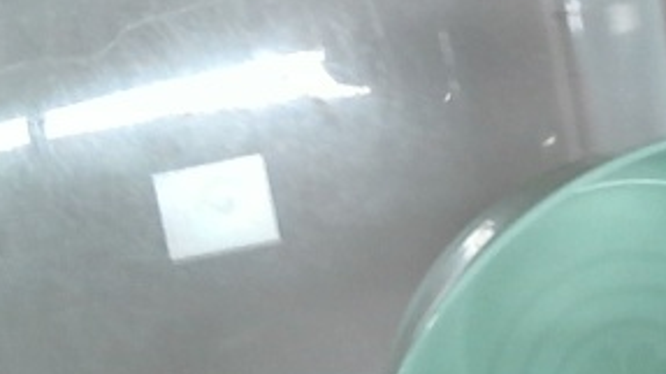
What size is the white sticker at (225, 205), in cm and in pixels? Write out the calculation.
Real size ≈ 4.5 cm
Opposite edges: (160, 219), (270, 197)
Apparent size = √((270 − 160)² + (219 − 197)²) = 112 px
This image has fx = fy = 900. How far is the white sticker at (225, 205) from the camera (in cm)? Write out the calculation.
Depth = focal length × real size ÷ apparent size = 900 × 4.5 ÷ 112 = 36.2 cm
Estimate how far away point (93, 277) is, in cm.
36.1
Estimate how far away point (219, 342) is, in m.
0.36
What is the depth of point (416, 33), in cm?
35.7
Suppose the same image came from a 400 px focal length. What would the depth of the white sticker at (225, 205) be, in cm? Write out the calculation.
Depth = focal length × real size ÷ apparent size = 400 × 4.5 ÷ 112 = 16.1 cm
